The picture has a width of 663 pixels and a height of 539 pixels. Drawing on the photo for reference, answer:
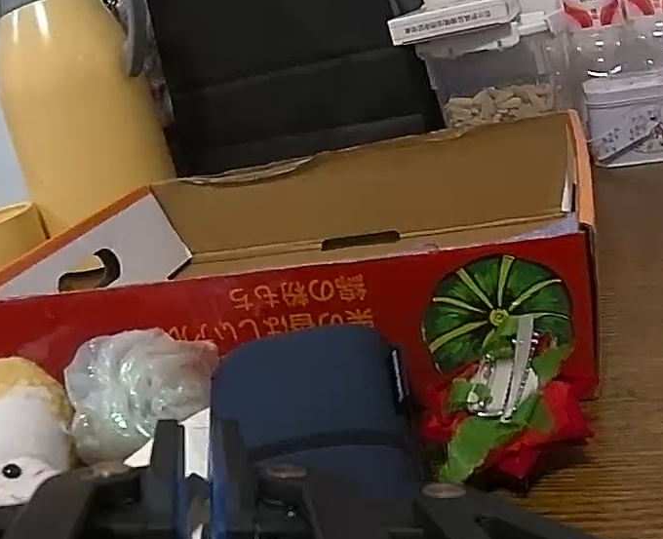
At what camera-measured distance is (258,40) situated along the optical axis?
0.653 m

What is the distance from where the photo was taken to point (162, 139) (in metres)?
0.647

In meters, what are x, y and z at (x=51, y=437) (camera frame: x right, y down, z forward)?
(-0.100, 0.061, 0.244)

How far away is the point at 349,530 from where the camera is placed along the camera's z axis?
82 mm

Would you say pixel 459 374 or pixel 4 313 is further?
pixel 4 313

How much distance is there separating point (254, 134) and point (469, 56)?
226 millimetres

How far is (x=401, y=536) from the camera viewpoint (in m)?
0.083

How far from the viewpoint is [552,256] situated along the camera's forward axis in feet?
0.835

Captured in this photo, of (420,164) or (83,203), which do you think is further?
(83,203)

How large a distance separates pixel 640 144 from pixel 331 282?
0.377 metres

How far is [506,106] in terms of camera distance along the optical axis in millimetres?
577

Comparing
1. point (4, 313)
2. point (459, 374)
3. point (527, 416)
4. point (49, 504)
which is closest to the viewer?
point (49, 504)

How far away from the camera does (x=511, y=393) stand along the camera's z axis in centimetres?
23.4

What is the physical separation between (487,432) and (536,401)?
0.020 metres

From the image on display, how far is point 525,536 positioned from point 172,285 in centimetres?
24.5

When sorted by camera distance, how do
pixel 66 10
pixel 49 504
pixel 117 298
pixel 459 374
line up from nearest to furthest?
pixel 49 504
pixel 459 374
pixel 117 298
pixel 66 10

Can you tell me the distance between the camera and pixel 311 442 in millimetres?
219

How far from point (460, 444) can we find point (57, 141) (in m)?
0.484

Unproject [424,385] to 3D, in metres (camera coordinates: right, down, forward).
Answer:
(0.038, 0.047, 0.291)

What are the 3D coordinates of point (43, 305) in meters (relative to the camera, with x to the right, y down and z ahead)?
(-0.140, 0.018, 0.334)

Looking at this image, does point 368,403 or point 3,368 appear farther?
point 3,368

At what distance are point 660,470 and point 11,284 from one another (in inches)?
14.05

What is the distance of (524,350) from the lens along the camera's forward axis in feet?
0.804
